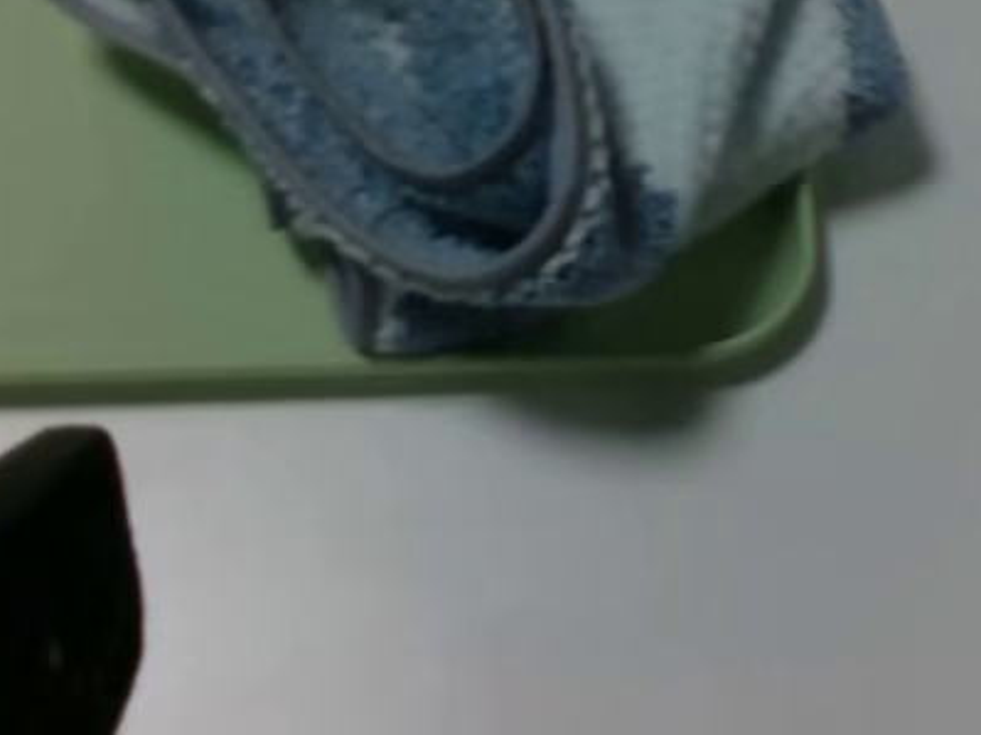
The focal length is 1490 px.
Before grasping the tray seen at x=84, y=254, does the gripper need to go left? yes
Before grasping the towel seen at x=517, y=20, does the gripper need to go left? yes
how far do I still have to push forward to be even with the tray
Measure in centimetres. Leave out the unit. 25
